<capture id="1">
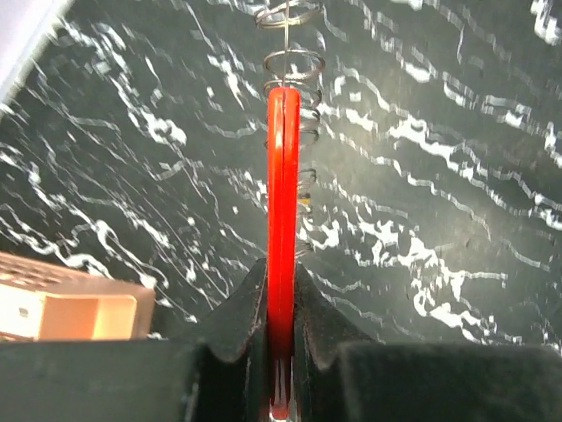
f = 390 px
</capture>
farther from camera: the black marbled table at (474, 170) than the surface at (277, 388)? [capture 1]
Yes
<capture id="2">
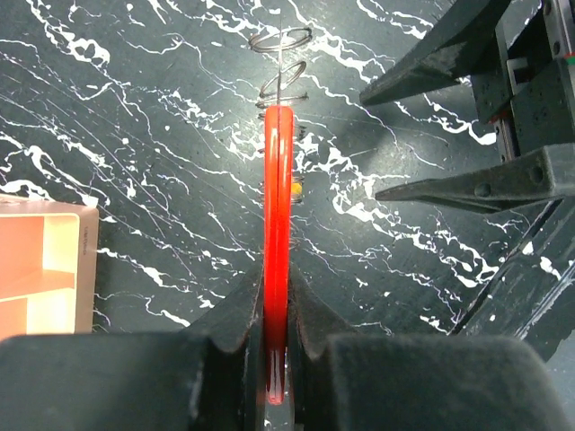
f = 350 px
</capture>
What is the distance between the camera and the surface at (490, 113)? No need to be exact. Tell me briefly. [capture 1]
I'd estimate 373mm.
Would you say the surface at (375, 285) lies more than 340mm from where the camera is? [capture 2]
Yes
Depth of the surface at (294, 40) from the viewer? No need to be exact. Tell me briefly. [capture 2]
368mm, roughly.
